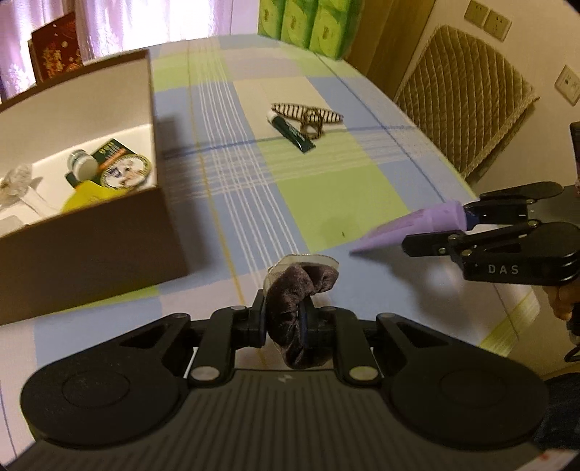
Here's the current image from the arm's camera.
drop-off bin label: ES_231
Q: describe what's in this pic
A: Two black grippers work over a table with a striped and checked cloth, with a divided brown box on the left and a few small items on the table.
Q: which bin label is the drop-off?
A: ES_231
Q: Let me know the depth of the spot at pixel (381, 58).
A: Approximately 80.7 cm
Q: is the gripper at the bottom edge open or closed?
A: It's closed on a dark brown, crinkled item.
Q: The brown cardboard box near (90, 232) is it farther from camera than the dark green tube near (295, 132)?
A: No
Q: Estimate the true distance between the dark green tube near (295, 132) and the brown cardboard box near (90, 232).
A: Approximately 28.8 cm
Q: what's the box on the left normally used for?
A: storing or sorting small items
